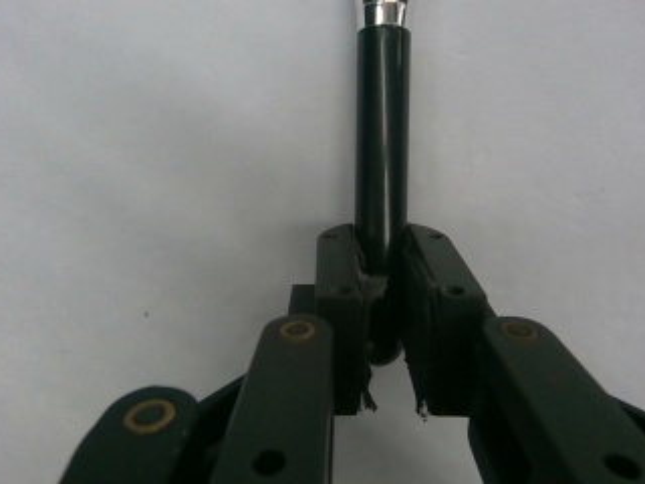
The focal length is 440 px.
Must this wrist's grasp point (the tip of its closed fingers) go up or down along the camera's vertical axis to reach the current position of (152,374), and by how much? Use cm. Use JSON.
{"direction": "down", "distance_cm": 2.9}

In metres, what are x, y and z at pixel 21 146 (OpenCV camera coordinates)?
(-0.078, -0.025, 0.115)

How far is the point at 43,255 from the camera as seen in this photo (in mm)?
119

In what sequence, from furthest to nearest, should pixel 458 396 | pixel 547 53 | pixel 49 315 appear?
1. pixel 49 315
2. pixel 547 53
3. pixel 458 396

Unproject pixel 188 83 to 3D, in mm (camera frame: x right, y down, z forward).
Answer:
(-33, -39, 109)

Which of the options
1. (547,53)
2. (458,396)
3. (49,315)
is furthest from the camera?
(49,315)

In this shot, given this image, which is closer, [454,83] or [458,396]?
[458,396]

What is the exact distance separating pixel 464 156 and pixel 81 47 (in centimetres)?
9.8

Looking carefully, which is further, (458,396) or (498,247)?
(498,247)

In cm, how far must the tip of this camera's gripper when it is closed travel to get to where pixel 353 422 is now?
4.2

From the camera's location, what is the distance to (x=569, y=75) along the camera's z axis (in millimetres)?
100

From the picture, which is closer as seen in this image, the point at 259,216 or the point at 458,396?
the point at 458,396

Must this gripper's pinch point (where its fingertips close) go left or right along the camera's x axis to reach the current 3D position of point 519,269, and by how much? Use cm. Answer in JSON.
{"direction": "right", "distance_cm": 3.6}

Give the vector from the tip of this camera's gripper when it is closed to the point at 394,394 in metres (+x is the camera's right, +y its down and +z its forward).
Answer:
(0.006, 0.033, 0.002)

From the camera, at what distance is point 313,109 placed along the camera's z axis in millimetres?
107

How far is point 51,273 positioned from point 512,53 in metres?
0.130

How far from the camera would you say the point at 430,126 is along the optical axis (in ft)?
0.342

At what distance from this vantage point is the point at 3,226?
119 mm

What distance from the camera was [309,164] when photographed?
108mm

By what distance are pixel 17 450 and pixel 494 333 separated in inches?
5.40

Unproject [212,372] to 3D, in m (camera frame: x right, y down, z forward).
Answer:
(-0.029, 0.035, 0.118)

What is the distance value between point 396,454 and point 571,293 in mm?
62

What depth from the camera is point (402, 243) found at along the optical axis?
8.7 cm

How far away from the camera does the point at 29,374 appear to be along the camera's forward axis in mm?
124

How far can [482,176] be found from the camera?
10.4 centimetres

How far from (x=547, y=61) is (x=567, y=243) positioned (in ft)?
0.142
